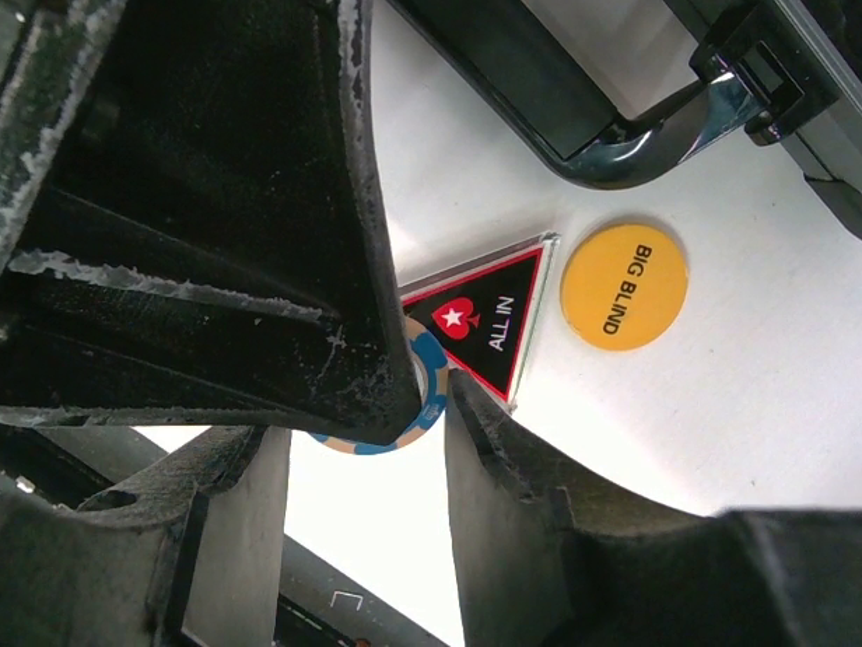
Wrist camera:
> As seen in the photo, which lies farther from the camera: the yellow BIG BLIND button or the poker chip at (427,353)?
yellow BIG BLIND button
> need width of the yellow BIG BLIND button
(Unit: centimeters)
4.7
